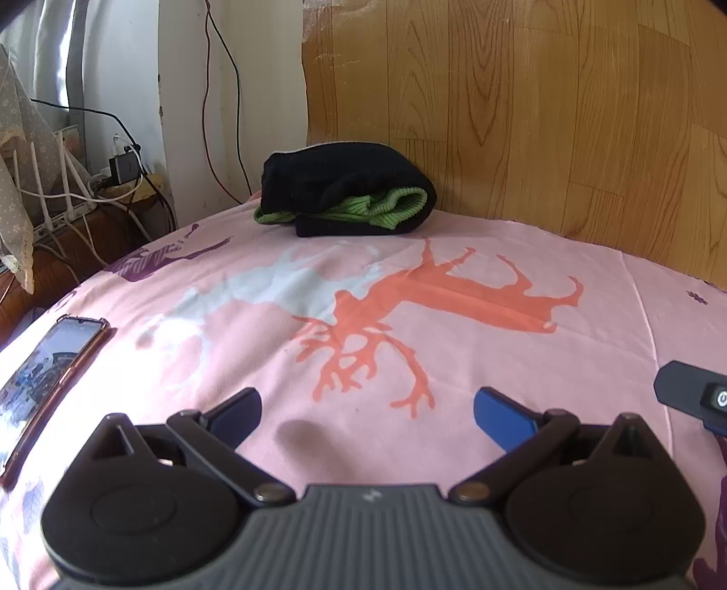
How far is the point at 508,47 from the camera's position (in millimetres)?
305

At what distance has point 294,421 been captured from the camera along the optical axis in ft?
0.521

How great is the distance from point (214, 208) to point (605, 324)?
64.1 centimetres

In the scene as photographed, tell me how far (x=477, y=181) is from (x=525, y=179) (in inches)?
2.59

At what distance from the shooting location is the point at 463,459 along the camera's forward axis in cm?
13.9

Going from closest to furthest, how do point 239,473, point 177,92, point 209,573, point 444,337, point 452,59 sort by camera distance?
point 209,573 → point 239,473 → point 444,337 → point 452,59 → point 177,92

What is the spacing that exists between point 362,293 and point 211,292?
126mm

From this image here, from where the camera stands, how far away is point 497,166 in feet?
1.304

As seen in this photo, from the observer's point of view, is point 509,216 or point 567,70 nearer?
point 567,70

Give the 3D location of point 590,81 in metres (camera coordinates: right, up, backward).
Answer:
(0.268, 0.282, -0.275)

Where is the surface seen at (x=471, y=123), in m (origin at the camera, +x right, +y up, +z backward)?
(0.134, 0.250, -0.387)

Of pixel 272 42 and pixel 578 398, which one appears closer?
pixel 578 398

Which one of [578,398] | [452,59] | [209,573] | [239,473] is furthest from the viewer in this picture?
[452,59]

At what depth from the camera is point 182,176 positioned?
501 millimetres

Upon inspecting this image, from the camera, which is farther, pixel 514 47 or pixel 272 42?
pixel 272 42

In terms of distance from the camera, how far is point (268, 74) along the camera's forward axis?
46.2 cm

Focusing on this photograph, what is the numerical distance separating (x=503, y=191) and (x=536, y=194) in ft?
0.150

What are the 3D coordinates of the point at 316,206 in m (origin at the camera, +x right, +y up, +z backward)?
(-0.055, 0.106, -0.330)

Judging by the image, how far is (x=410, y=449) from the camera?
145 mm

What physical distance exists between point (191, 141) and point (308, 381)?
1.781 ft

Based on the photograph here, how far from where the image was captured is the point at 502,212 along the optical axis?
42.2cm

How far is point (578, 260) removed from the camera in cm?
30.9

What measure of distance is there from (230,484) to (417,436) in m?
0.105
